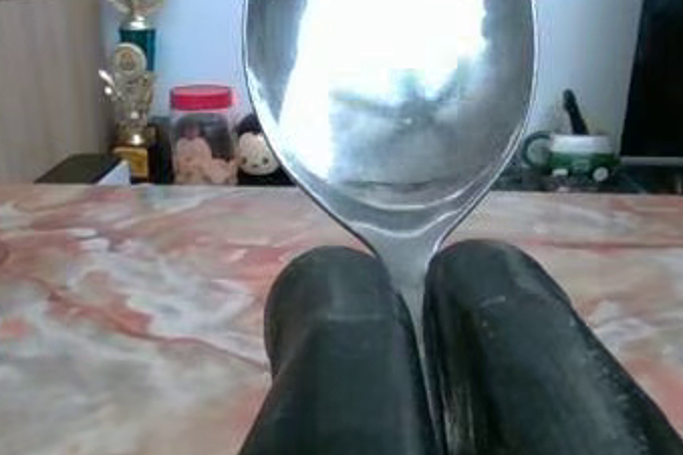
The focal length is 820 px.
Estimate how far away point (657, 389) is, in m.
0.420
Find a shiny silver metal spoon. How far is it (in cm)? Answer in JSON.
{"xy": [389, 19], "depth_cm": 11.2}
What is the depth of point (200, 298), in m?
0.536
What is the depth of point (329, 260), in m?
0.093
